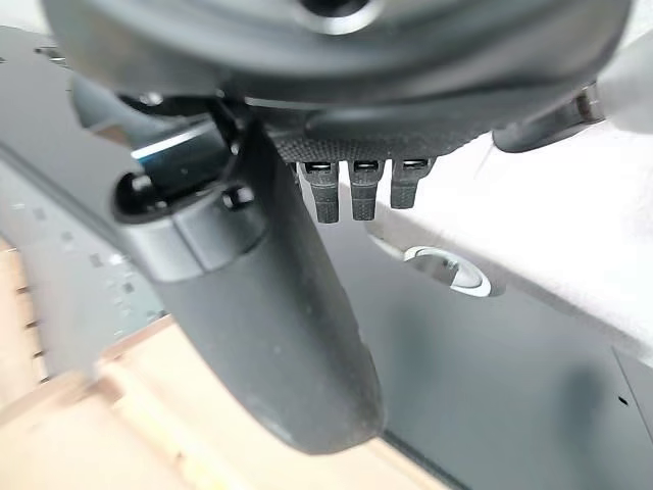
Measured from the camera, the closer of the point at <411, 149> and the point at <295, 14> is the point at <295, 14>.
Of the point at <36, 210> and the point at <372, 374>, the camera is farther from the point at <36, 210>.
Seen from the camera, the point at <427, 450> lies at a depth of 22.9 centimetres.
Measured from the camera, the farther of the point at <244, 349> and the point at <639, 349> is the point at <639, 349>.
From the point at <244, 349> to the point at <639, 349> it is 67.5 centimetres.
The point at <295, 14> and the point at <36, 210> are 39.9 centimetres apart.
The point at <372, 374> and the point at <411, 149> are 6.9 centimetres apart.
